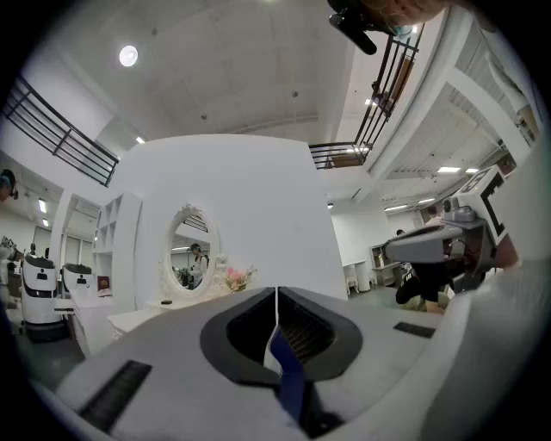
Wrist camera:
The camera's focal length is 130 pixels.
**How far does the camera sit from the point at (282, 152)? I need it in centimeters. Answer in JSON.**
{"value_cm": 106.1}

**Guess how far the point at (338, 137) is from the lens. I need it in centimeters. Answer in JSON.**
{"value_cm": 412.0}

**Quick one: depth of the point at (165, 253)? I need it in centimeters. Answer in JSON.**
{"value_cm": 87.7}

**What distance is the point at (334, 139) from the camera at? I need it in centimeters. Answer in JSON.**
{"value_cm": 418.6}

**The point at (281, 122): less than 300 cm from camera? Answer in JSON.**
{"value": false}

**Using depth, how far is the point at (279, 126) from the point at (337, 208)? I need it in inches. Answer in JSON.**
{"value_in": 151.7}

